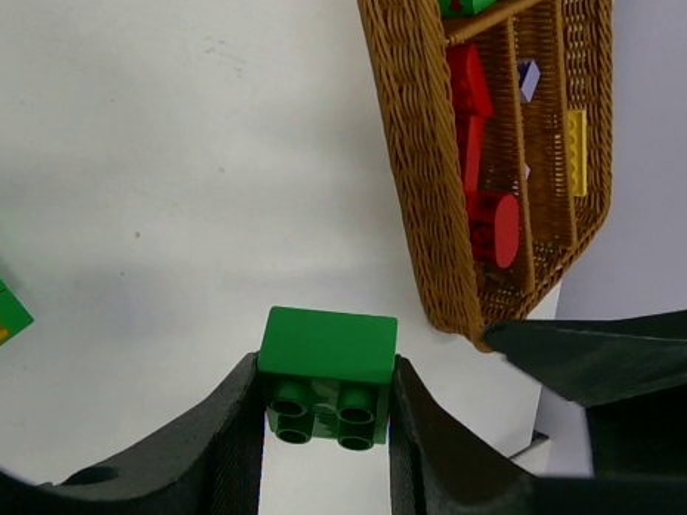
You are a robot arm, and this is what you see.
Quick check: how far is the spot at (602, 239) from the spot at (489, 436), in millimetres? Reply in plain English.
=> In the real scene, the spot at (602, 239) and the spot at (489, 436) are separated by 296 millimetres, point to point.
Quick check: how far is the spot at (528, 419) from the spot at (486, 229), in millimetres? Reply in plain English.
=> In the real scene, the spot at (528, 419) and the spot at (486, 229) are separated by 397 millimetres, point to point.
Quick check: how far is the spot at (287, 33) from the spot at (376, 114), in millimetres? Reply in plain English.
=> In the real scene, the spot at (287, 33) and the spot at (376, 114) are separated by 98 millimetres, point to point.
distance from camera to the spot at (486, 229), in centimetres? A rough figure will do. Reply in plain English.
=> The spot at (486, 229) sits 47 centimetres from the camera.
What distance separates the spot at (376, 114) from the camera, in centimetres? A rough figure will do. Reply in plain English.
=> The estimated depth of the spot at (376, 114) from the camera is 44 centimetres.
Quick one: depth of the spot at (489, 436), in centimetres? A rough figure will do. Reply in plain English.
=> Measured from the camera, the spot at (489, 436) is 68 centimetres away.
